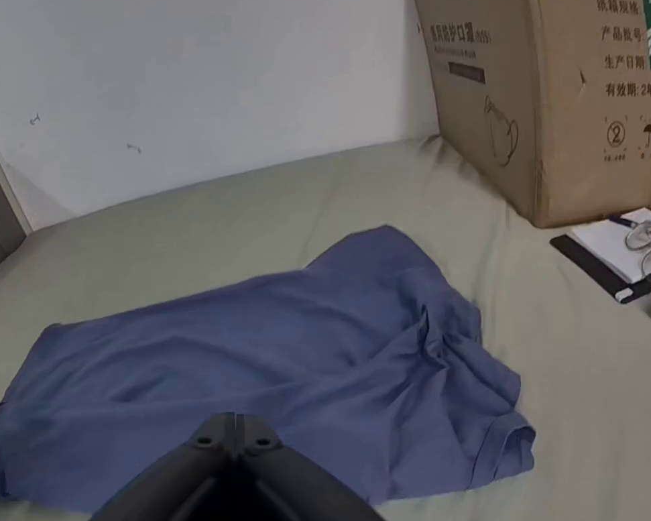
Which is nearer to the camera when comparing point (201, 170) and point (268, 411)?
point (268, 411)

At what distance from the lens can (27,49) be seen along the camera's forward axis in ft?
2.755

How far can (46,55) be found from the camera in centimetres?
86.5

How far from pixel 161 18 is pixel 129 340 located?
36.00 inches

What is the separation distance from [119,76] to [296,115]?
0.552 m

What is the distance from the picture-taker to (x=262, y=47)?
94.0cm

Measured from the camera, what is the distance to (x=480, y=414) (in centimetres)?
30.7

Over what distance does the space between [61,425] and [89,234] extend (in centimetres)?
74.5

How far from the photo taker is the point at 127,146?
105.7 centimetres

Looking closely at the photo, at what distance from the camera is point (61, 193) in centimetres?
111.9

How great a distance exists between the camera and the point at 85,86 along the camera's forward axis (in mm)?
938

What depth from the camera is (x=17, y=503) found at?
0.833 ft

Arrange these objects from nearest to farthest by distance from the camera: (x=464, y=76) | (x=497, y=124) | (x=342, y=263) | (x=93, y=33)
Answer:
(x=342, y=263), (x=497, y=124), (x=464, y=76), (x=93, y=33)

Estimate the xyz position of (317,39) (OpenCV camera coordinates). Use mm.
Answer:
(5, -599, 940)

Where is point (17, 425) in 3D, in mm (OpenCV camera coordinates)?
(-380, 220, 344)

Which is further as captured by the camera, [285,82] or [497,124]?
[285,82]

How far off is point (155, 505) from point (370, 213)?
659 millimetres
